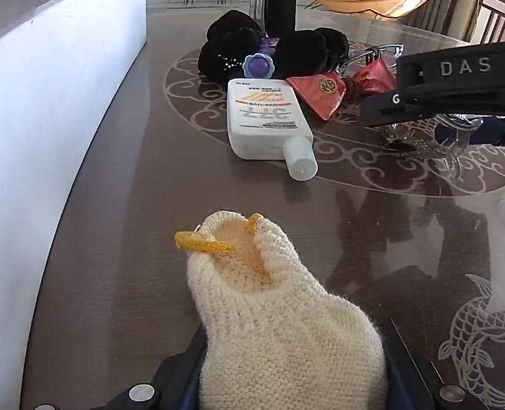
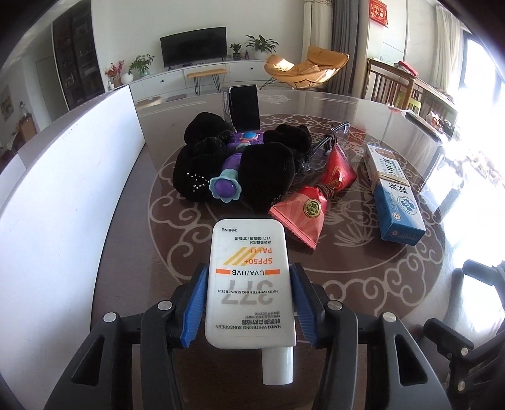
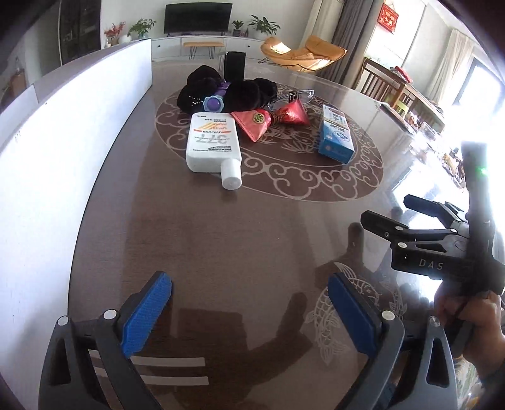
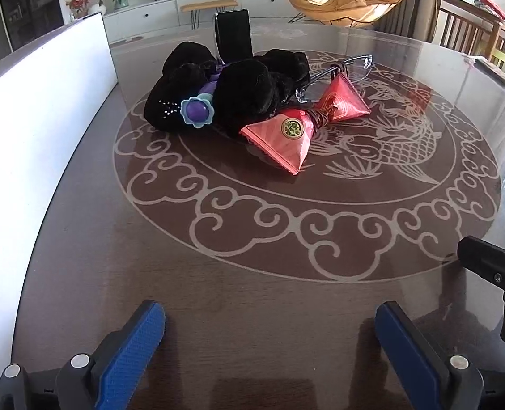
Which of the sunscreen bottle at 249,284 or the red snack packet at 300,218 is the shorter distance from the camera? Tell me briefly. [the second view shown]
The sunscreen bottle is the nearer one.

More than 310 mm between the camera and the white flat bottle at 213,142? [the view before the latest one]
no

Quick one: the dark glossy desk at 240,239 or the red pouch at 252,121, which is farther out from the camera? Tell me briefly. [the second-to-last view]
The red pouch lies farther out.

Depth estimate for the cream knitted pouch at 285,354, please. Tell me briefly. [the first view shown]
Its depth is about 85 mm.

